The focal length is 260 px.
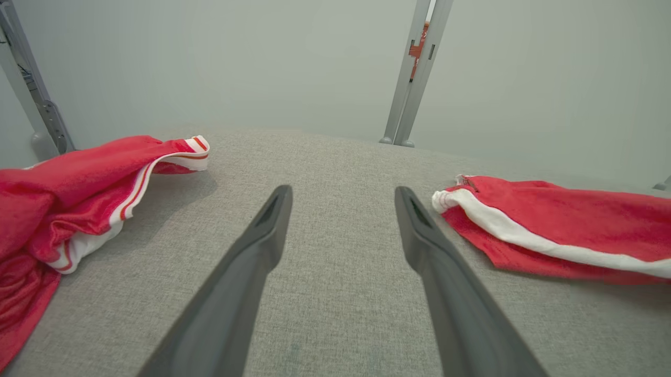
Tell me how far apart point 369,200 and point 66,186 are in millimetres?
251

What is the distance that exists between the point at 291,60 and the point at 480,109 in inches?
20.77

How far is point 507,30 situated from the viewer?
1.946 feet

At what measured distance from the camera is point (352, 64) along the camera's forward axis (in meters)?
0.652

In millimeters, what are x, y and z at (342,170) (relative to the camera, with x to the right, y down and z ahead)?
(10, -12, 326)

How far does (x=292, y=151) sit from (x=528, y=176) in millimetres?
363

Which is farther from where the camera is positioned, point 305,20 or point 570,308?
point 305,20

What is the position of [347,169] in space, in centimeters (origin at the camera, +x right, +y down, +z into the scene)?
(1.7, -1.3, 32.9)

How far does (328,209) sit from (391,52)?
1.746ft

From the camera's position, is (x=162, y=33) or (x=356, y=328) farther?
(x=162, y=33)

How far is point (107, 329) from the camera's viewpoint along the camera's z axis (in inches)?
6.11

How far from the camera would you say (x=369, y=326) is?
175mm

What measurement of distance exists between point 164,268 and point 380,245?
176mm

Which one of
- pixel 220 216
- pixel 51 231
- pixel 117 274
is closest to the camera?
pixel 51 231

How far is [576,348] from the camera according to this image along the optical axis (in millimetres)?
175

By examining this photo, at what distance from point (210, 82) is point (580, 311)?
2.673 feet

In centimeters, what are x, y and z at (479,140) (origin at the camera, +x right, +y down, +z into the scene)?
(42.9, -11.8, 75.0)

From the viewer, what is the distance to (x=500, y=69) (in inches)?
25.26

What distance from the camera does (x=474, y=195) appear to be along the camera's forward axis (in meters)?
0.262

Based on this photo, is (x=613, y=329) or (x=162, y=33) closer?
(x=613, y=329)

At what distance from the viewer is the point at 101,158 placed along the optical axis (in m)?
0.199

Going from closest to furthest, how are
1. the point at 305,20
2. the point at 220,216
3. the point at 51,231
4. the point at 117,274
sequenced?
the point at 51,231, the point at 117,274, the point at 220,216, the point at 305,20

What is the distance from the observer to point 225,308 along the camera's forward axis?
0.060 m
